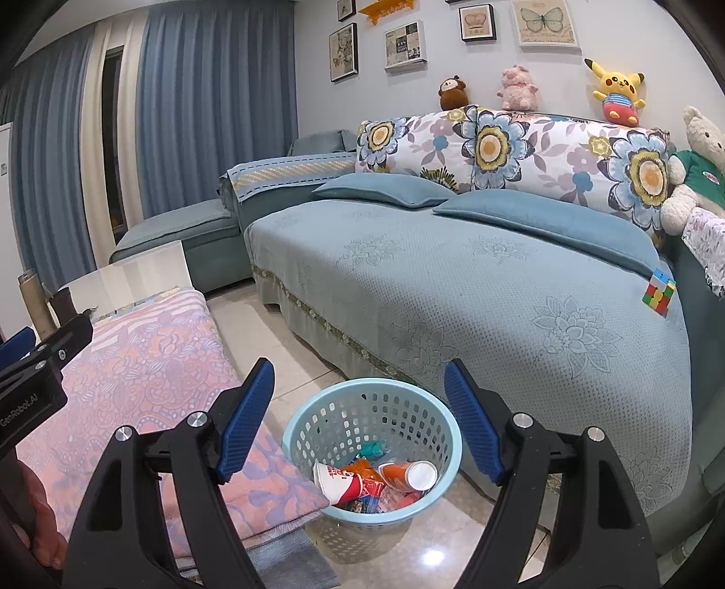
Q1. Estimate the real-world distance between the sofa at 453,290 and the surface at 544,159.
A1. 610 mm

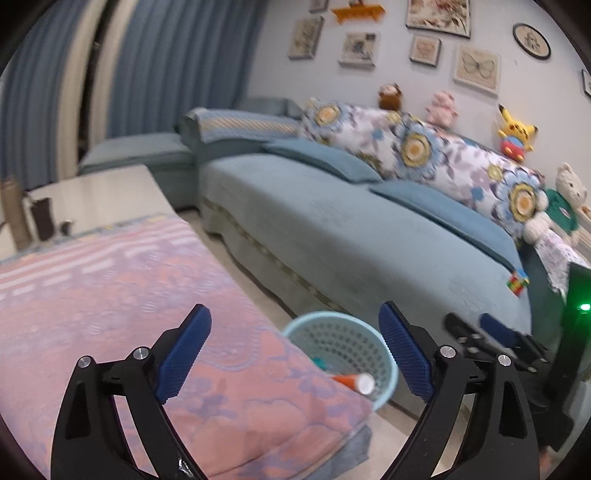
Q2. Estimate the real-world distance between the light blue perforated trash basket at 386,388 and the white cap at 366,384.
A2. 72 mm

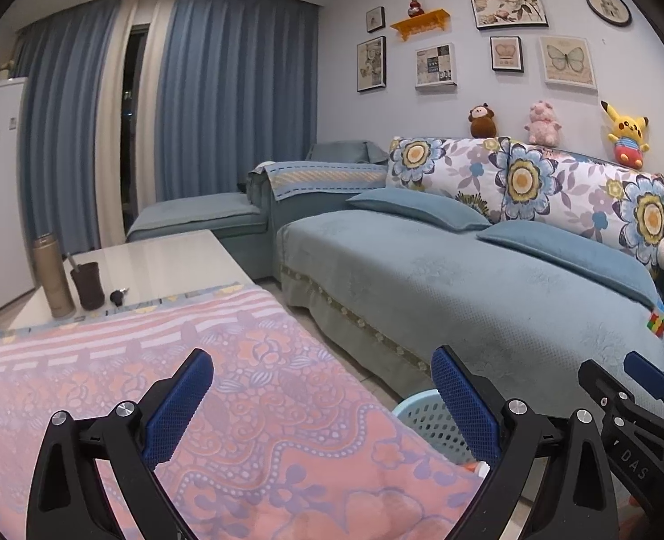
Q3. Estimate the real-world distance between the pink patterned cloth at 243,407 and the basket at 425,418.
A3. 396 mm

